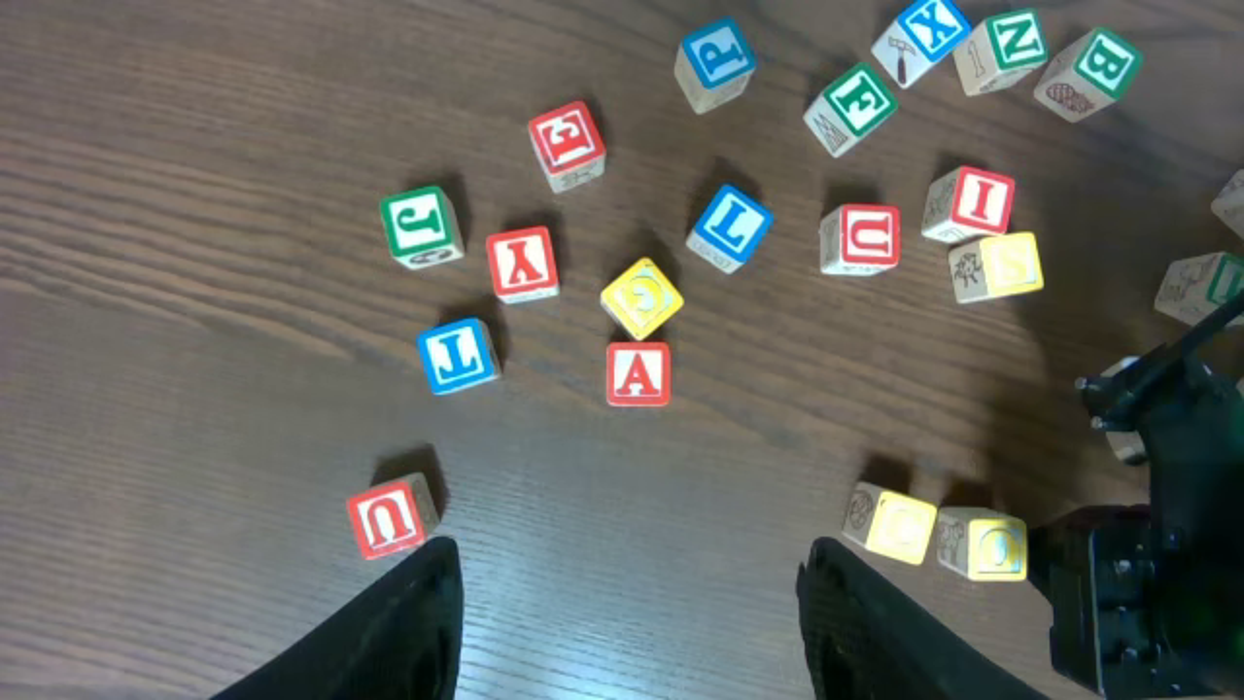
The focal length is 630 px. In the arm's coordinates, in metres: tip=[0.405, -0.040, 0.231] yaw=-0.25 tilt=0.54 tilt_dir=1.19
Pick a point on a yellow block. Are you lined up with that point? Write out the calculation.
Yellow block: at (642, 300)
Where the gripper would land: (587, 448)
Gap right in the picture ≈ 0.024 m
Gap up in the picture ≈ 0.074 m
Picture right, in the arm's axes = (cos(yaw), sin(yaw)) = (cos(-0.25), sin(-0.25)) = (0.969, -0.247)
Picture up, in the arm's axes = (-sin(yaw), cos(yaw)) = (0.247, 0.969)
Move = gap right × picture right + gap up × picture up = 0.024 × (0.969, -0.247) + 0.074 × (0.247, 0.969) = (0.042, 0.066) m
Target = tip + move = (0.405, -0.040) + (0.042, 0.066) = (0.447, 0.026) m
Length of the move = √(0.042² + 0.066²) = 0.078 m
Lined up (within 0.02 m)? 0.078 ≥ 0.02, so no
